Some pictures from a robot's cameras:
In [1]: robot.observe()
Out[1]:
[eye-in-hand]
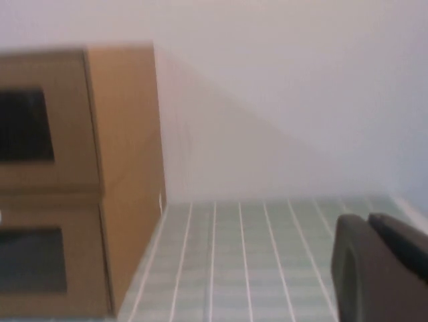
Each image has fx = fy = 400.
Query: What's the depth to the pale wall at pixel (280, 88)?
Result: 69.2 centimetres
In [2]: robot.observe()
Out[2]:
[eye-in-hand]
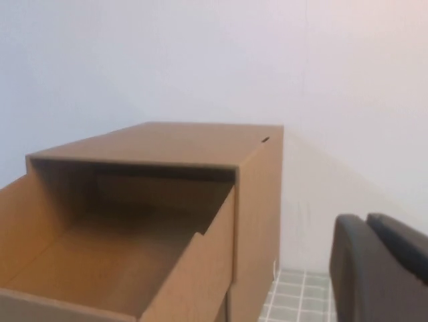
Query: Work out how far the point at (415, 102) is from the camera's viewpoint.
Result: 63.3 centimetres
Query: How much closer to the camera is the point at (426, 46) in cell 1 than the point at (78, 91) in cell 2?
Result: 17.1 centimetres
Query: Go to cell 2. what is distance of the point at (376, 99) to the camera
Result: 65.0 centimetres
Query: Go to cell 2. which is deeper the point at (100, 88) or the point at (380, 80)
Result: the point at (100, 88)
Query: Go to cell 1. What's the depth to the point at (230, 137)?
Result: 72.4 centimetres
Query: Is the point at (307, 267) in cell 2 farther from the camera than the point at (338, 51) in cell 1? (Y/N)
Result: Y
